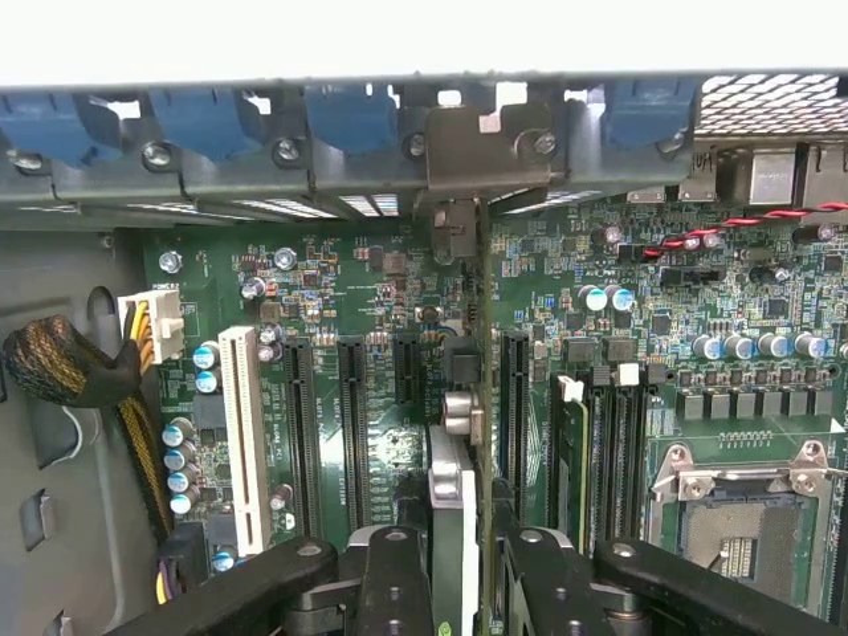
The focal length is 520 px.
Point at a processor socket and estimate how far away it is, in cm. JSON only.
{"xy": [742, 524], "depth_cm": 21.4}
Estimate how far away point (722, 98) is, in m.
0.117
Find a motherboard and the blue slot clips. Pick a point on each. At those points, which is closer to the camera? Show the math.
Motherboard: at (359, 284), depth ≈ 19.5 cm
Blue slot clips: at (351, 118), depth ≈ 7.0 cm
Comparison: 7.0 < 19.5
Closer: blue slot clips
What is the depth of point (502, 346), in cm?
19.7
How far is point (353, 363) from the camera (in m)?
0.195
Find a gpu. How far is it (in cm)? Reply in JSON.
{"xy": [453, 492], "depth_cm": 12.6}
